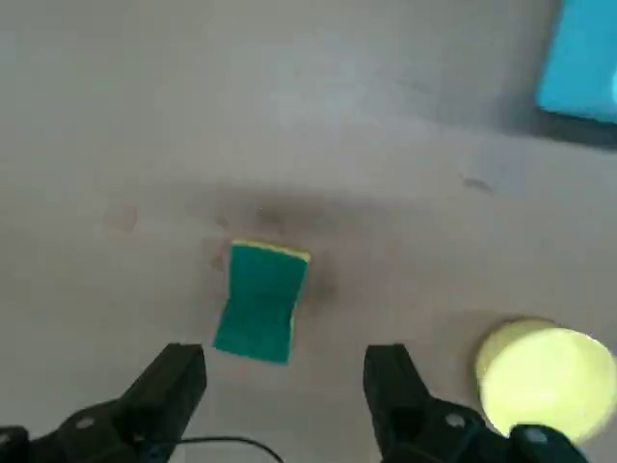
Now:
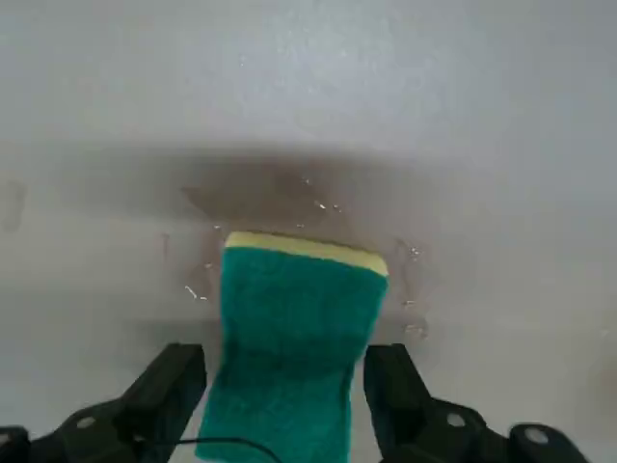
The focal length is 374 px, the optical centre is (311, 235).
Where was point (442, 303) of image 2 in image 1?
[343, 277]
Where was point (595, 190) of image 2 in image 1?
[415, 220]
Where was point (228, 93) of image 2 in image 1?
[235, 174]
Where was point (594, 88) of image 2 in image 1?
[407, 173]
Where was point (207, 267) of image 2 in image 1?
[222, 256]
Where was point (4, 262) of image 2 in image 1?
[123, 252]
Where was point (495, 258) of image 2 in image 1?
[368, 254]
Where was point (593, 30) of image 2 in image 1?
[402, 148]
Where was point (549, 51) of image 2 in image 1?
[383, 156]
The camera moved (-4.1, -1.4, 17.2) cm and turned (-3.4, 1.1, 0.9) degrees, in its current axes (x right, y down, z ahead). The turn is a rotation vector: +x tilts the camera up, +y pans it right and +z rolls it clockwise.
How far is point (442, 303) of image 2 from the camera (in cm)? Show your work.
Same point in image 1: (343, 277)
Lens distortion: small
Corrected for the turn = (343, 277) rotated by (3.4, -1.1, -0.9) degrees = (336, 254)
Shift in x = 336 - 442 = -106 px
Pixels from centre = 336 - 311 = 25 px
Depth = (focal length * move right - pixels from centre * move ahead) / shift = (374 * (-4.1) - 25 * 17.2) / (-106) = (-1533.4 - 430) / (-106) = -1963.4 / (-106) = 18.5 cm
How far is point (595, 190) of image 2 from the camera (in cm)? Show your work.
Same point in image 1: (415, 220)
Lens distortion: small
Corrected for the turn = (415, 220) rotated by (3.4, -1.1, -0.9) degrees = (407, 196)
Shift in x = 407 - 595 = -188 px
Pixels from centre = 407 - 311 = 96 px
Depth = (focal length * move right - pixels from centre * move ahead) / shift = (374 * (-4.1) - 96 * 17.2) / (-188) = (-1533.4 - 1651.2) / (-188) = -3184.6 / (-188) = 16.9 cm
